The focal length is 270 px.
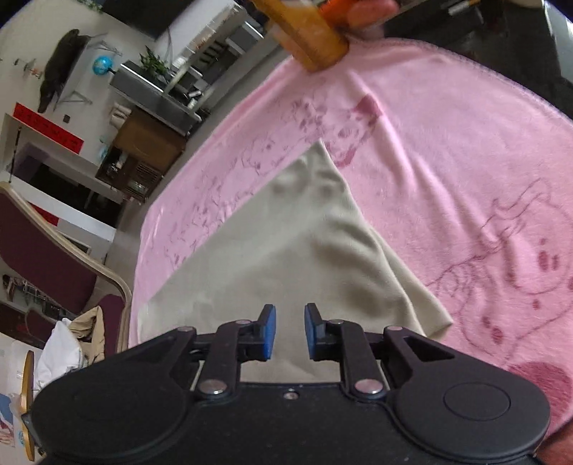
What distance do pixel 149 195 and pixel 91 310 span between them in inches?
88.97

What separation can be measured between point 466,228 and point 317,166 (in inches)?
5.98

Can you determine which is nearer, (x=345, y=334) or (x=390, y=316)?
(x=345, y=334)

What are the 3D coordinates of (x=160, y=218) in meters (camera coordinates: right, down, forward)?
(-0.293, -0.064, 0.540)

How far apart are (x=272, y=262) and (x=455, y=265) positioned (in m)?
0.151

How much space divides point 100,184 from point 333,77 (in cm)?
366.8

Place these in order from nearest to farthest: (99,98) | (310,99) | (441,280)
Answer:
(441,280)
(310,99)
(99,98)

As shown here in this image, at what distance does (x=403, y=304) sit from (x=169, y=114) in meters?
2.448

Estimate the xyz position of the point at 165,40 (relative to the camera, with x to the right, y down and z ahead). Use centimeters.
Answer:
(-106.4, -173.5, 154.8)

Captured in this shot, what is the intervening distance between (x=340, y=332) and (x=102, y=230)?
13.186 feet

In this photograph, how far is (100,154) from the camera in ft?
7.052

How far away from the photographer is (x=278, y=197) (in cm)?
27.0

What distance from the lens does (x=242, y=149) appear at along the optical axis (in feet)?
1.253

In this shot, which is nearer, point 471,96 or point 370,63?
point 471,96

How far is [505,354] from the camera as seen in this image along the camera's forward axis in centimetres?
9.8

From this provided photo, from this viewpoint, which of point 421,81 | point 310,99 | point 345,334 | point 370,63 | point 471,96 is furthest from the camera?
point 310,99

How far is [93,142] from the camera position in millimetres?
2036

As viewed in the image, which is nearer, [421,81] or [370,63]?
[421,81]

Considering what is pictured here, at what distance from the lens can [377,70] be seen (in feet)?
0.823

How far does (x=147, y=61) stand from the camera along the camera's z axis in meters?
1.603

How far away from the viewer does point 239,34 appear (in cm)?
154.7

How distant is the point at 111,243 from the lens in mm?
3112

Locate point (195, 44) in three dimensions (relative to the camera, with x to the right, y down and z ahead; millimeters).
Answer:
(-791, -1656, 1616)
